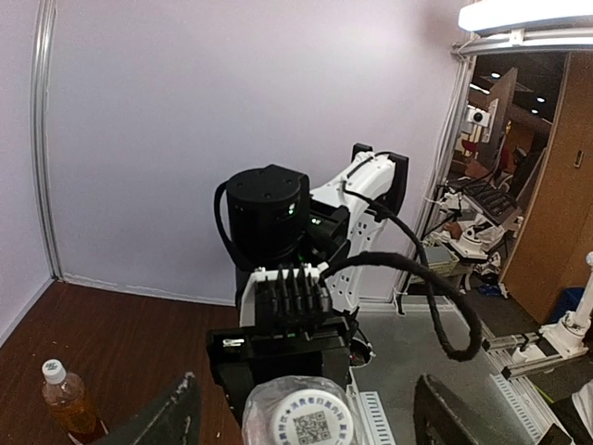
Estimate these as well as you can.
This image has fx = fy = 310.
Operator: Were the white cap at x=54, y=373 moved across to the gripper's other side, would it appear right of the gripper in the image?
a. no b. yes
Robot: b. yes
Operator: If grasping right here misses the bottle at x=67, y=396, was the gripper too far to the right or left in the camera view?
a. left b. right
Robot: b. right
